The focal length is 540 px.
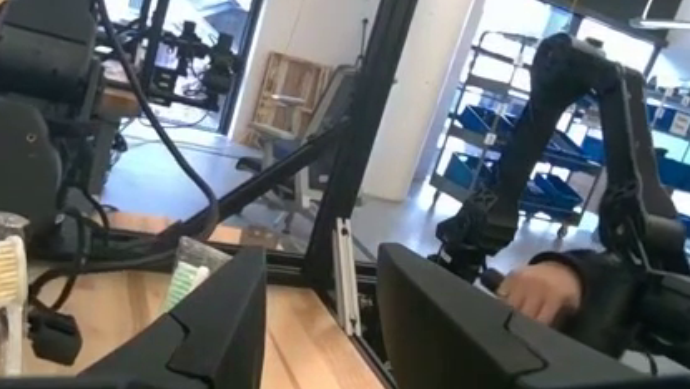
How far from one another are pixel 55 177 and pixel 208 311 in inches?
9.94

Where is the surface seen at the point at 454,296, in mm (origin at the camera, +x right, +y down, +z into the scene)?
(16, 15, 83)

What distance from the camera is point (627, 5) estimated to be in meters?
5.110

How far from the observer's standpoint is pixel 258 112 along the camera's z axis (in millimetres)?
4452

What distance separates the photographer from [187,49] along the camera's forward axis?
2466 mm

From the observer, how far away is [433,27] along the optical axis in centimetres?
445.8

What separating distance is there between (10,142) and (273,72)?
4.315 metres

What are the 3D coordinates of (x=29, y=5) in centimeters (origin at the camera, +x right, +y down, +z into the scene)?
(-21.7, -13.0, 34.0)

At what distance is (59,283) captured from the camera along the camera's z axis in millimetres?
548

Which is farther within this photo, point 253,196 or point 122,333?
point 253,196

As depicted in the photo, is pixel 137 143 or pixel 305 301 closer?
pixel 305 301

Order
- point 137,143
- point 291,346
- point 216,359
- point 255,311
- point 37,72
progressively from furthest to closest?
point 137,143
point 291,346
point 37,72
point 255,311
point 216,359

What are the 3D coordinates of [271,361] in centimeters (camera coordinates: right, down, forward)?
(-7.5, 17.0, 54.9)

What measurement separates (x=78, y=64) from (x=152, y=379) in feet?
1.129

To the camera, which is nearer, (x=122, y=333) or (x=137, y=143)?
(x=122, y=333)

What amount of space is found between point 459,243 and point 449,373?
784 millimetres

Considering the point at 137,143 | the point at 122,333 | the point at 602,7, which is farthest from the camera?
the point at 602,7

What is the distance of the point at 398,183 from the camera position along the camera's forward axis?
15.573 feet

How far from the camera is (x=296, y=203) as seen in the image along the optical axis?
2.541 metres

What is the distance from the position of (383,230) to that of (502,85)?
183.4cm

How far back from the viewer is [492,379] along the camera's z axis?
0.065 m

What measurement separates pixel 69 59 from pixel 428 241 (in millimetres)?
3756

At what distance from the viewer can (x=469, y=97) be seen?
4853 mm
